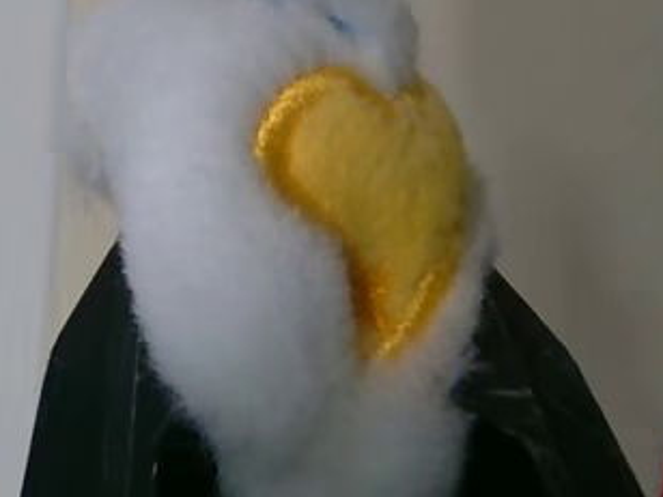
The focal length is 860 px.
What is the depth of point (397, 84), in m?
0.069
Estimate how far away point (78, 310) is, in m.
0.067
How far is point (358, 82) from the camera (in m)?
0.066
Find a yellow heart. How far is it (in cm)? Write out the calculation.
Location: (356, 183)
Edges: (317, 67), (440, 299)
Span in the image = √((440 - 317)² + (299 - 67)²) = 263 px
Actual span ≈ 2.0 cm
Depth = focal length · actual span / span in the image = 860 · 2.0 / 263 = 6.5 cm
